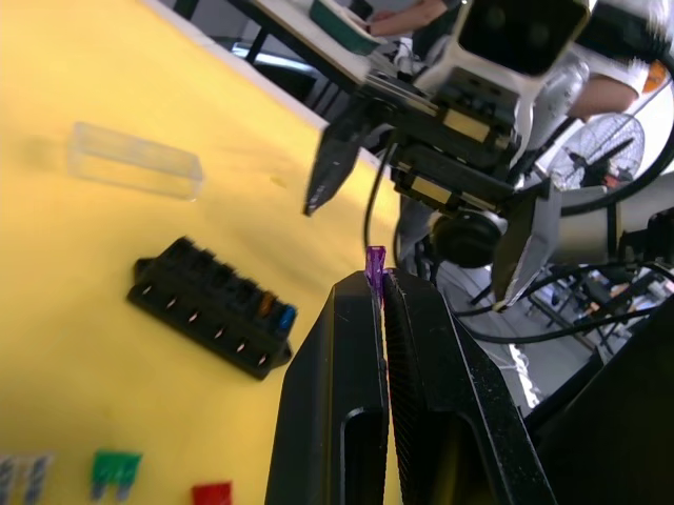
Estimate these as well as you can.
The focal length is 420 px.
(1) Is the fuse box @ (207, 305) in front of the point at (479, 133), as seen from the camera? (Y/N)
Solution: N
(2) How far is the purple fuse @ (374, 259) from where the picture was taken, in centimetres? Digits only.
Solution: 10.1
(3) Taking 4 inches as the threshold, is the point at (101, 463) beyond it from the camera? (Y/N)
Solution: Y
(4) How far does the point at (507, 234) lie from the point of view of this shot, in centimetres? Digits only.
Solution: 17.3
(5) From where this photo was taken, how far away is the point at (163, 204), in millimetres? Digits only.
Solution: 310
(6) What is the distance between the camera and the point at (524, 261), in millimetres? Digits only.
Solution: 144
